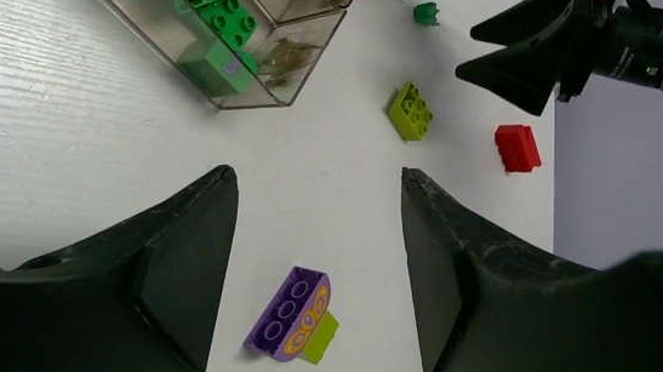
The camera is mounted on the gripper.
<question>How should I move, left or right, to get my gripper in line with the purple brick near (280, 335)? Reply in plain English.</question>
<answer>Confirmed: left.</answer>
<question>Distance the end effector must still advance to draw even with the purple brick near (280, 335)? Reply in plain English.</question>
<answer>Around 0.006m forward.</answer>
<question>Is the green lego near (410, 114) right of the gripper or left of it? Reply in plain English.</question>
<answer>Hmm, right.</answer>
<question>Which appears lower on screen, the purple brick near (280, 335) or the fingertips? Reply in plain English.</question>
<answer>The purple brick near (280, 335) is lower in the picture.</answer>
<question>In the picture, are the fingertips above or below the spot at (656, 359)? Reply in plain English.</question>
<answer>In the picture, the fingertips are above the spot at (656, 359).</answer>
